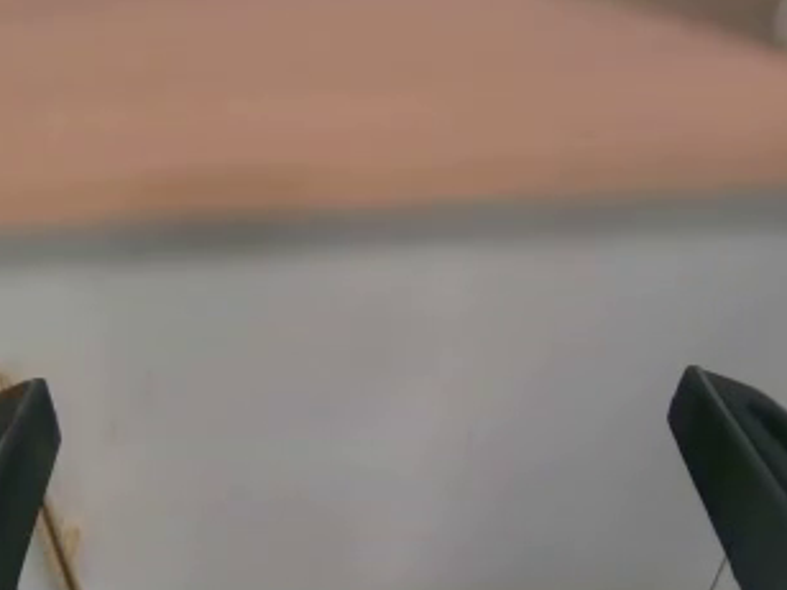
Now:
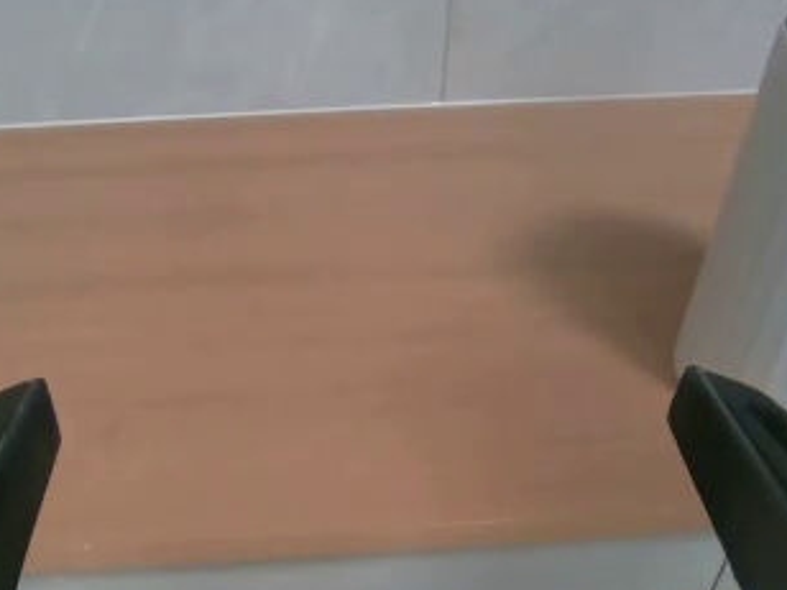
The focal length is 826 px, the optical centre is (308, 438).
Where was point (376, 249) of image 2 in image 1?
out of view
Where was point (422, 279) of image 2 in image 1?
out of view
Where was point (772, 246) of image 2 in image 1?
out of view
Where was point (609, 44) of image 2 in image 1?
out of view
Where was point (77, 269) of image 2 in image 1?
out of view
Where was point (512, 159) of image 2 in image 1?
out of view
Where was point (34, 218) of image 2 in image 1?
out of view
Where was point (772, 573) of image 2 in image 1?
on the gripper
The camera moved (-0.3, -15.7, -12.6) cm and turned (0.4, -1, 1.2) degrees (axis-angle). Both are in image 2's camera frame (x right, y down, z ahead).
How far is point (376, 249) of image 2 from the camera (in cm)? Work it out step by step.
Same point in image 1: out of view, so can't triangulate
Depth ≈ 61.6 cm
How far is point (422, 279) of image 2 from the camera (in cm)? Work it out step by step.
Same point in image 1: out of view, so can't triangulate
Depth ≈ 57.8 cm
